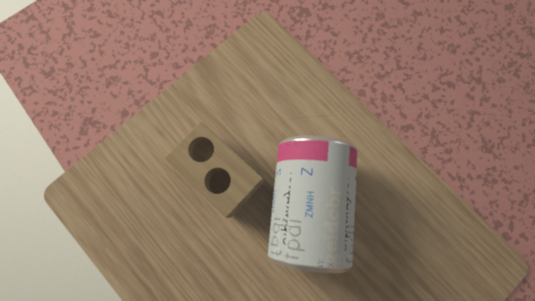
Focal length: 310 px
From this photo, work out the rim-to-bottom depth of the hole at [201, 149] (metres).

0.016 m

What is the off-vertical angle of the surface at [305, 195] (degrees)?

72°

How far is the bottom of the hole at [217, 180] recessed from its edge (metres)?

0.025 m

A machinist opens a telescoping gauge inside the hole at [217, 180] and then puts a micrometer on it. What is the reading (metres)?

0.024 m

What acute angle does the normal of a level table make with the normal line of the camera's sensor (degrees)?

11°

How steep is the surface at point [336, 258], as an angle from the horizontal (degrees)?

27°

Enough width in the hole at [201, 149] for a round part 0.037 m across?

nope

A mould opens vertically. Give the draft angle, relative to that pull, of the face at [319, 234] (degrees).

87°

